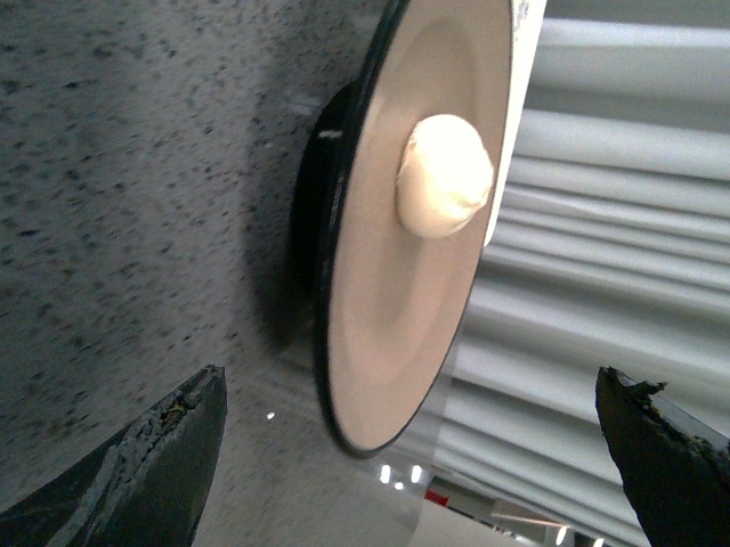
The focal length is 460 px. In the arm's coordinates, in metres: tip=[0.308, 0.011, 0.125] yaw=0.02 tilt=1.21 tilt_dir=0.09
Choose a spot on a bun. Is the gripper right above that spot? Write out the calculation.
Bun: pixel (445, 176)
Spot straight below the gripper: (140, 314)
Offset right in the image: about 0.117 m
Offset up in the image: about 0.019 m
Image right, in the arm's axes = (cos(yaw), sin(yaw)) = (cos(0.02), sin(0.02)) = (1.000, 0.020)
Image up, in the arm's axes = (-sin(yaw), cos(yaw)) = (-0.020, 1.000)
Move = offset right * image right + offset up * image up = 0.117 * (1.000, 0.020) + 0.019 * (-0.020, 1.000) = (0.117, 0.021) m
Goal = tip + move = (0.308, 0.011) + (0.117, 0.021) = (0.425, 0.032) m
Length of the move = sqrt(0.117^2 + 0.021^2) = 0.119 m
Lined up (within 0.02 m)? 0.119 >= 0.02, so no
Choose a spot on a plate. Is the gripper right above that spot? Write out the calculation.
Plate: pixel (382, 331)
Spot straight below the gripper: (140, 314)
Offset right in the image: about 0.114 m
Offset up in the image: about -0.064 m
Image right, in the arm's axes = (cos(yaw), sin(yaw)) = (cos(0.02), sin(0.02)) = (1.000, 0.020)
Image up, in the arm's axes = (-sin(yaw), cos(yaw)) = (-0.020, 1.000)
Move = offset right * image right + offset up * image up = 0.114 * (1.000, 0.020) + (-0.064) * (-0.020, 1.000) = (0.115, -0.062) m
Goal = tip + move = (0.308, 0.011) + (0.115, -0.062) = (0.423, -0.051) m
Length of the move = sqrt(0.115^2 + (-0.062)^2) = 0.131 m
Lined up (within 0.02 m)? 0.131 >= 0.02, so no
